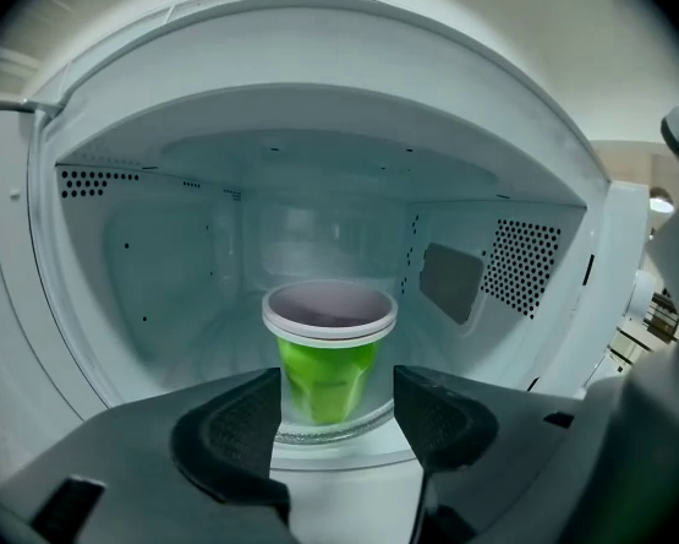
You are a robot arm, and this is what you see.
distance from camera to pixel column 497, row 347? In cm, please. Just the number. 12.3
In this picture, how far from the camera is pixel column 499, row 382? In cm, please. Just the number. 11.5
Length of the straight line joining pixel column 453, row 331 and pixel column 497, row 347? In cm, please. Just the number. 5.6
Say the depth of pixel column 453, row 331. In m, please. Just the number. 0.178
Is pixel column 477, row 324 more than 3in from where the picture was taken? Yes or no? yes
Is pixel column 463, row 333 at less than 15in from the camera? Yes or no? yes
